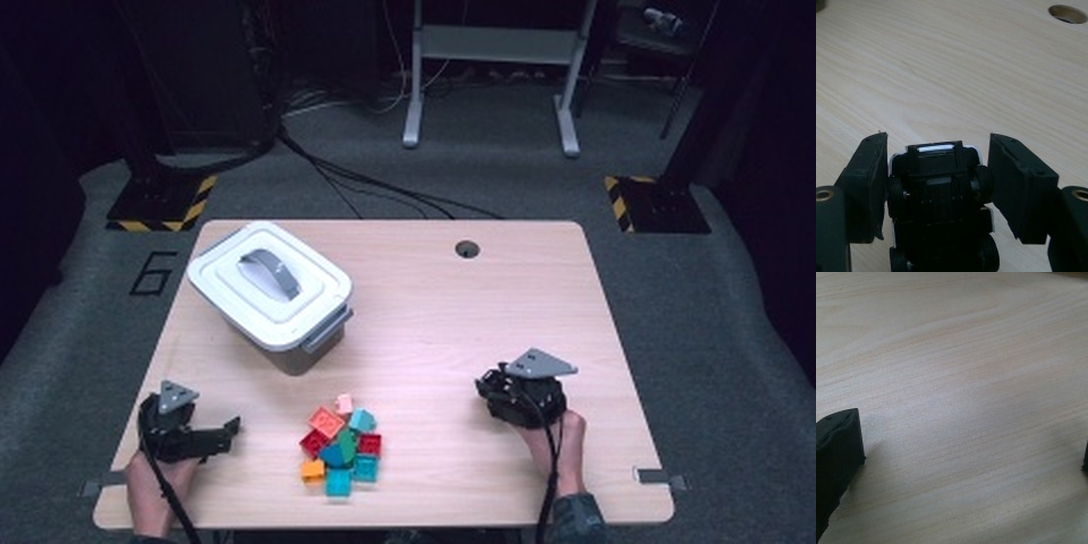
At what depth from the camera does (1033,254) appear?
14.6 cm

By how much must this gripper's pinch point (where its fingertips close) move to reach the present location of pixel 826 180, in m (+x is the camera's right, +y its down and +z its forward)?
(-0.073, 0.022, 0.036)

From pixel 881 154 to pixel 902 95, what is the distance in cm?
13.0

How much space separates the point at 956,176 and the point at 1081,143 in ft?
0.495

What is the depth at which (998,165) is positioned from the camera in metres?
0.092

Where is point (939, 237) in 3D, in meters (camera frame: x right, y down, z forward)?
(-0.005, 0.035, 0.085)

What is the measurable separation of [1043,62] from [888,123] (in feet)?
0.568

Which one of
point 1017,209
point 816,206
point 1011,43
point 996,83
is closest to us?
point 816,206

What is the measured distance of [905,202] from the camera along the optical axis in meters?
0.084

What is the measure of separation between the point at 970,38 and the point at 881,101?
0.436 ft

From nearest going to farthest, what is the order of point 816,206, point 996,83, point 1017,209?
point 816,206
point 1017,209
point 996,83

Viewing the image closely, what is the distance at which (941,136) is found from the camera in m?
0.185

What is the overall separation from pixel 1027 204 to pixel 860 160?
0.052 m

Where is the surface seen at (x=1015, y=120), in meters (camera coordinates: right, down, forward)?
(0.050, -0.012, 0.207)

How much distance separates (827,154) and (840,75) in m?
0.084

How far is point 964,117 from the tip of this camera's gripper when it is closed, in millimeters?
93

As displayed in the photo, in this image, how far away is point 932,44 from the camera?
0.256m

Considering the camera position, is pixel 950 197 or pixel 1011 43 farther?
pixel 1011 43

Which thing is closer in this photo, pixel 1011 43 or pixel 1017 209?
pixel 1017 209

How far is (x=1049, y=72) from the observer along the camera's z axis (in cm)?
25.5

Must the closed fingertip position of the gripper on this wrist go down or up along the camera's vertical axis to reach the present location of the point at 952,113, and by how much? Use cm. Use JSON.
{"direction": "up", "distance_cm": 2.4}

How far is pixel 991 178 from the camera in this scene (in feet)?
0.298

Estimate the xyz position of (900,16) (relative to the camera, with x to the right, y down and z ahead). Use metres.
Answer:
(-0.060, -0.140, 0.282)

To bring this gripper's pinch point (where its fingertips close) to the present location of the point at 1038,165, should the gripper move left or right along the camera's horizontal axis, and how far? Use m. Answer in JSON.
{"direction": "right", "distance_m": 0.033}

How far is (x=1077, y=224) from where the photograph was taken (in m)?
0.062

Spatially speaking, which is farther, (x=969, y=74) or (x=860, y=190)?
(x=969, y=74)

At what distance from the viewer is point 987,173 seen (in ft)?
0.300
